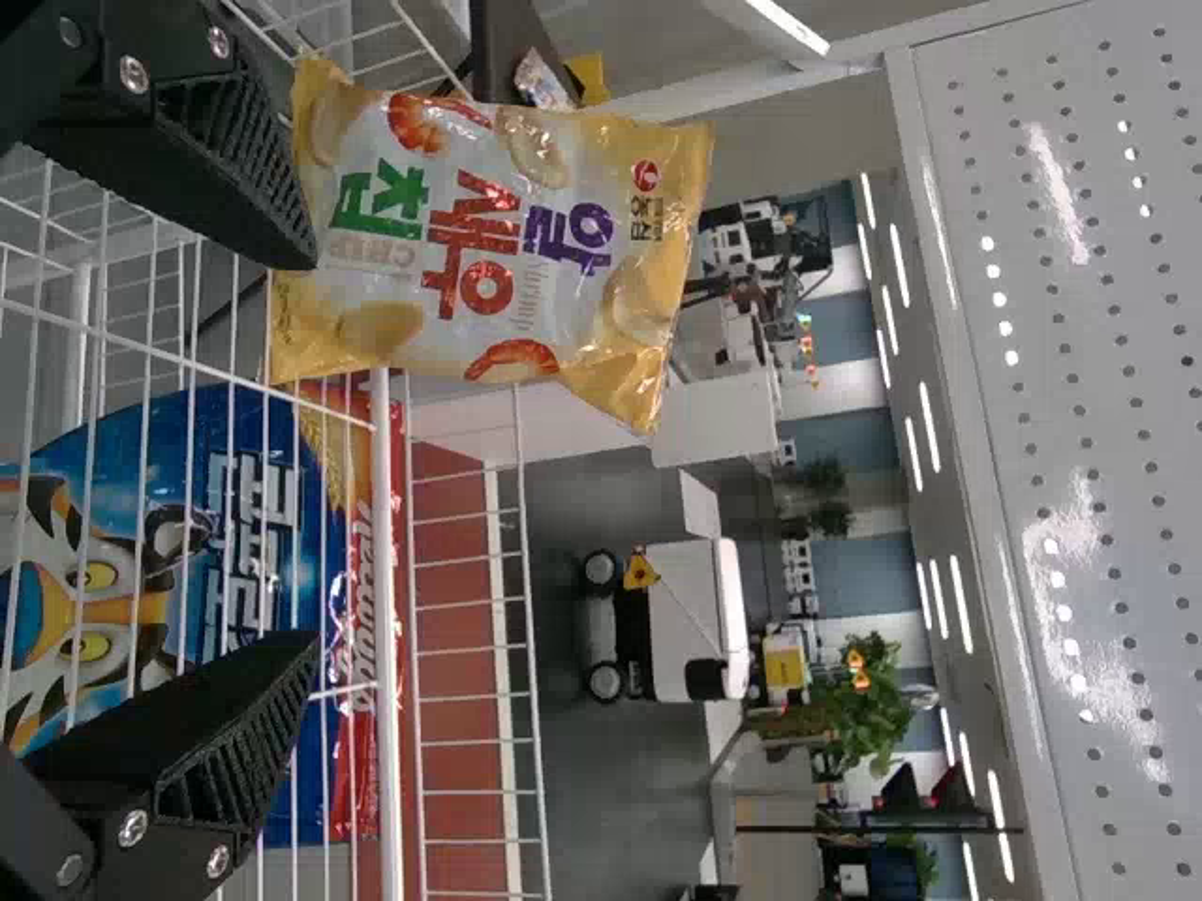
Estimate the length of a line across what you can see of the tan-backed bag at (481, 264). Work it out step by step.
True span ≈ 15.2 cm
Edges: (467, 377), (503, 107)
Apparent span = √((503 - 467)² + (377 - 107)²) = 272 px
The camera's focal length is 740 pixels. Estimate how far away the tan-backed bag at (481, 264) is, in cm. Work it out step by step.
Distance = focal length · true span / apparent span = 740 · 15.2 / 272 = 41.4 cm
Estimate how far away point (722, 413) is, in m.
4.878
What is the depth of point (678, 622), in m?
3.257
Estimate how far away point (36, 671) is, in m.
0.386
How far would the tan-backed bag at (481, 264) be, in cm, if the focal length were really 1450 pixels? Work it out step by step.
Distance = focal length · true span / apparent span = 1450 · 15.2 / 272 = 81.0 cm
